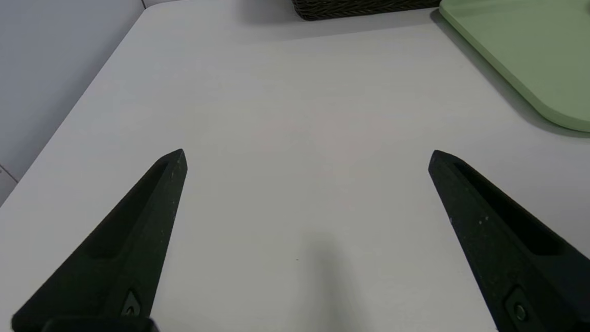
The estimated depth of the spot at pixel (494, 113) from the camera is 27.2 cm.
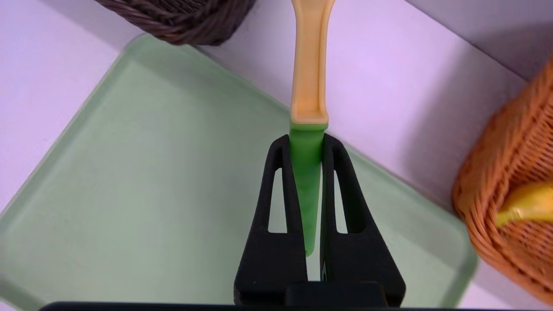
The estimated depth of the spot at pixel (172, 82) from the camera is 26.5 cm.
